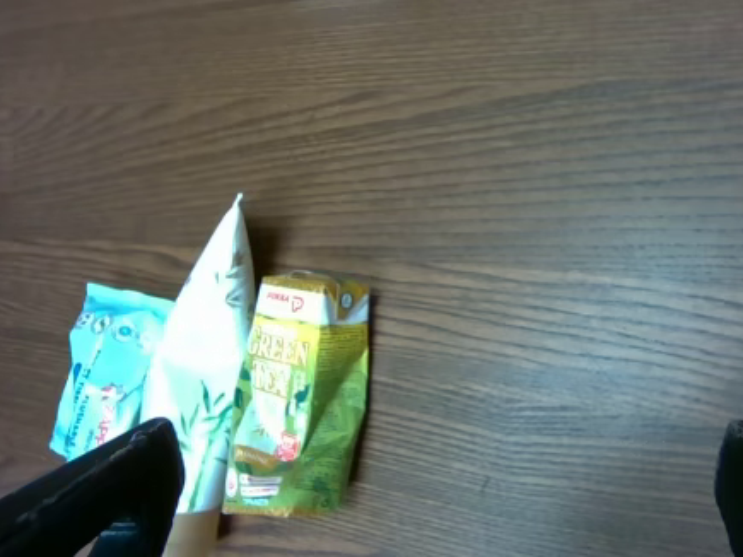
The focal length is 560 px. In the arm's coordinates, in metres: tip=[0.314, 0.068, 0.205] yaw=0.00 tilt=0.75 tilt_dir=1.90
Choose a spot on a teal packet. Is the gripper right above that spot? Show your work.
Teal packet: pixel (122, 318)
Going straight down, the gripper lands at: (561, 417)
Gap right in the picture ≈ -0.285 m
Gap up in the picture ≈ 0.059 m
Picture right, in the arm's axes = (cos(yaw), sin(yaw)) = (cos(0.00), sin(0.00)) = (1.000, 0.000)
Picture up, in the arm's axes = (-sin(yaw), cos(yaw)) = (0.000, 1.000)
Move = gap right * picture right + gap up * picture up = -0.285 * (1.000, 0.000) + 0.059 * (0.000, 1.000) = (-0.285, 0.059) m
New position = tip + move = (0.314, 0.068) + (-0.285, 0.059) = (0.029, 0.127) m
Length of the move = sqrt((-0.285)^2 + 0.059^2) = 0.291 m
Lined up (within 0.02 m)? 0.291 >= 0.02, so no
